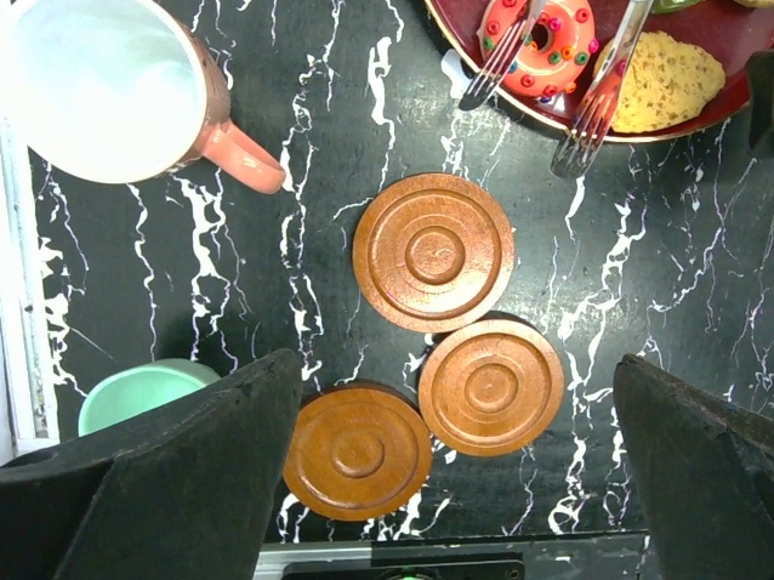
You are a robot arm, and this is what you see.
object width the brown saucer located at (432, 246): 108 millimeters.
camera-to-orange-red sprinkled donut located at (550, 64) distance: 313 millimeters.
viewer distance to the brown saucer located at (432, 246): 355 millimeters.
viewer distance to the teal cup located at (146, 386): 312 millimeters.
